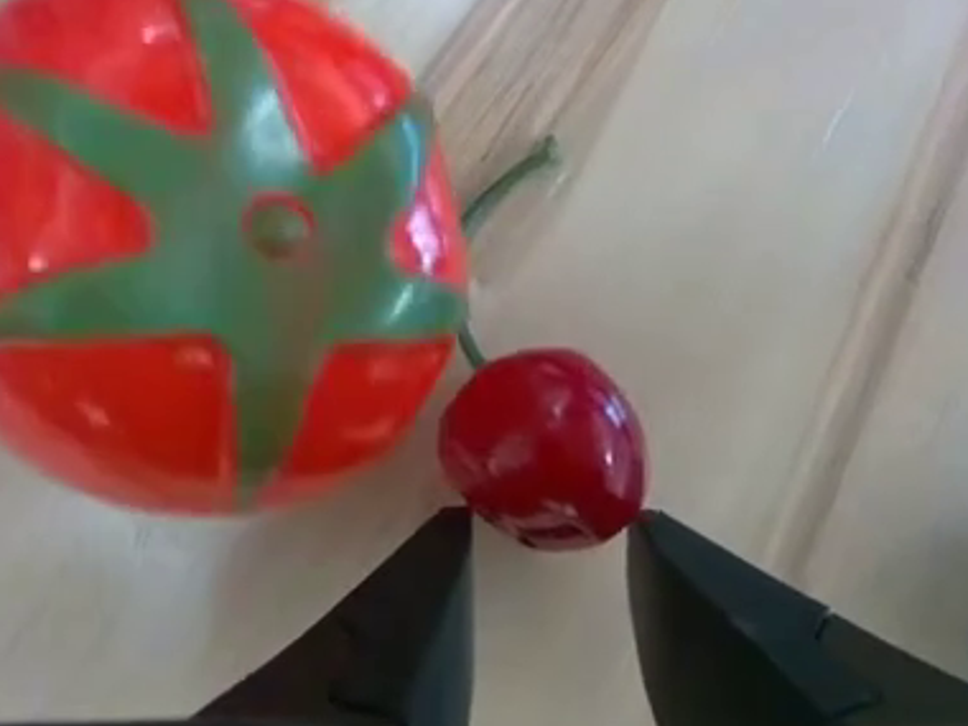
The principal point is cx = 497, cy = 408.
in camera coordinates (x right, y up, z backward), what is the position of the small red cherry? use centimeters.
[0.7, -0.6, -10.2]
